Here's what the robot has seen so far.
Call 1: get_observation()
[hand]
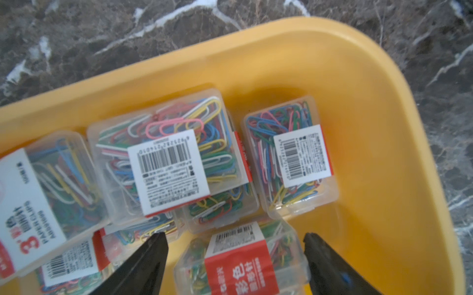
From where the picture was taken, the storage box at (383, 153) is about 8.5 centimeters away.
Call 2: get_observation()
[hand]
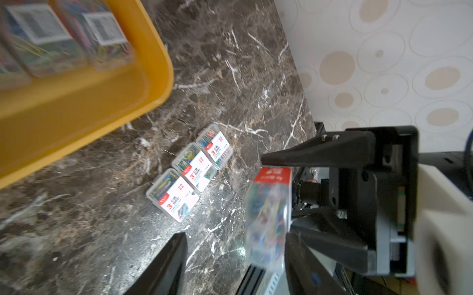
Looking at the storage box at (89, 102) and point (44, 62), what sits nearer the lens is point (44, 62).
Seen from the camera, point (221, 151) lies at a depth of 31.2 centimeters.
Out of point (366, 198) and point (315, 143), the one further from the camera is point (315, 143).
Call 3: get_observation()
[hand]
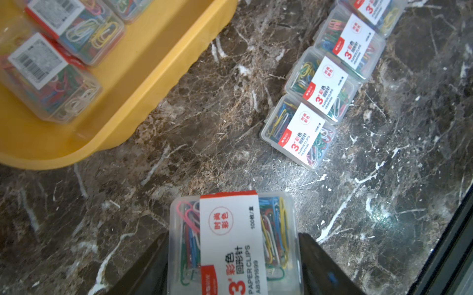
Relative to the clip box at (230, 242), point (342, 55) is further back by 8.8 centimeters.
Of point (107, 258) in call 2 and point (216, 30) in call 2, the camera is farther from point (216, 30) in call 2.
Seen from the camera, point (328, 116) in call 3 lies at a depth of 17.5 centimeters.
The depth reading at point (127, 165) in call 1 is 8.0 centimeters.
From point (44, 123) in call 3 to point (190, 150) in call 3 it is 12.7 centimeters.
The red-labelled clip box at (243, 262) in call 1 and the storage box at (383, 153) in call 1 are 8.6 centimeters apart.
